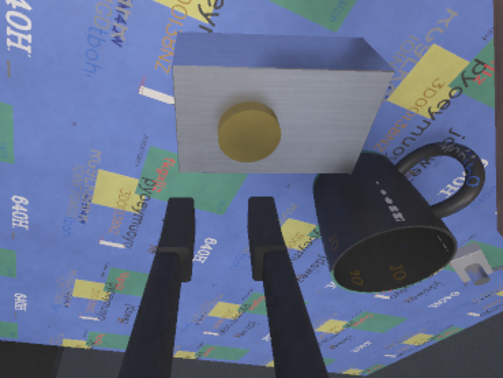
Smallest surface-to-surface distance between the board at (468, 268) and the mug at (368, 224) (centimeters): 14.6
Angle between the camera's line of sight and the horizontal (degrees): 45
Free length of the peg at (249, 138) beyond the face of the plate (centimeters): 0.9
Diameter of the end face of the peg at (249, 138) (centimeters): 3.5
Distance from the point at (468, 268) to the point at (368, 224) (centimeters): 25.7
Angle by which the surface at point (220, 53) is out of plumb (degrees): 0
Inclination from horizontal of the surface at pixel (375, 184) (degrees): 85
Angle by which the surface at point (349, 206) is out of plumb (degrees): 4
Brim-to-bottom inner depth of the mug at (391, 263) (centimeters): 7.9
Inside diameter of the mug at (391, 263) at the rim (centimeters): 7.9
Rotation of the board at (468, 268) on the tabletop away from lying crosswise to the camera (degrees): 52
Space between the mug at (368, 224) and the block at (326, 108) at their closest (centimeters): 2.1
